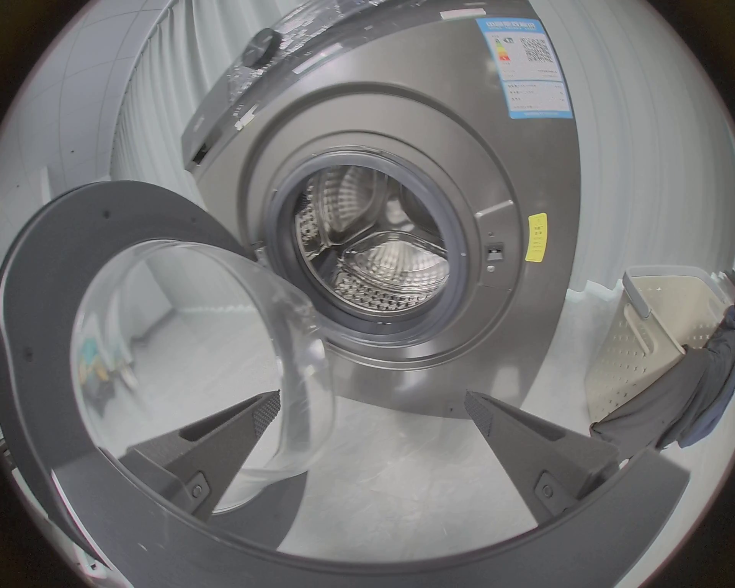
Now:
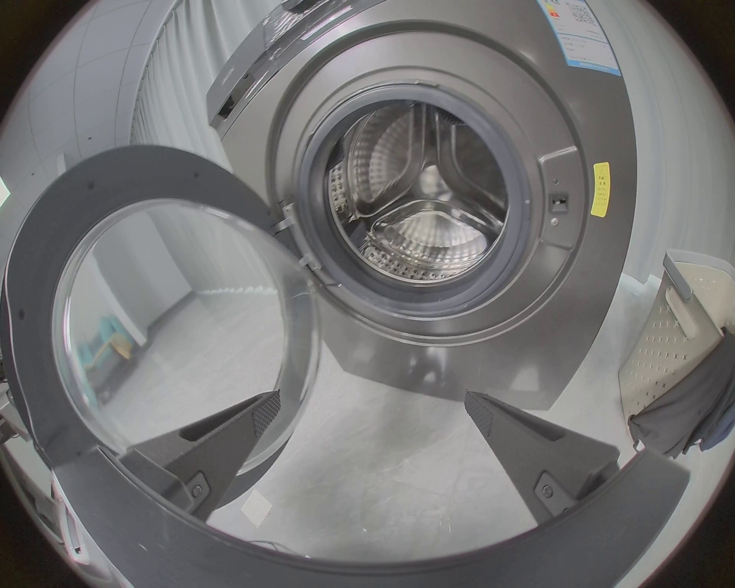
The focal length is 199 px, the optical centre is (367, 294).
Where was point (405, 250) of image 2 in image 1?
[376, 275]
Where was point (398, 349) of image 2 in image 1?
[369, 371]
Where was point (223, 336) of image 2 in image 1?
[206, 356]
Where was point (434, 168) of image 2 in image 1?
[397, 202]
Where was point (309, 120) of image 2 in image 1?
[273, 176]
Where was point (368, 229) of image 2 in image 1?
[340, 256]
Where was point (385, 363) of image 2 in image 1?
[360, 382]
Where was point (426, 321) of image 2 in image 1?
[389, 349]
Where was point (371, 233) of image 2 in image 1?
[343, 260]
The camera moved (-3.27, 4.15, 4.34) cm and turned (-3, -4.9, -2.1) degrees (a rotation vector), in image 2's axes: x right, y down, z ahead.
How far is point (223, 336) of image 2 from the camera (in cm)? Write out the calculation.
Match in image 1: (206, 356)
Lens distortion: too large to triangulate
Depth by eye ~ 119.6 cm
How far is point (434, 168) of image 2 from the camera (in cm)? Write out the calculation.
Match in image 1: (397, 202)
Lens distortion: too large to triangulate
Depth by eye ~ 41.3 cm
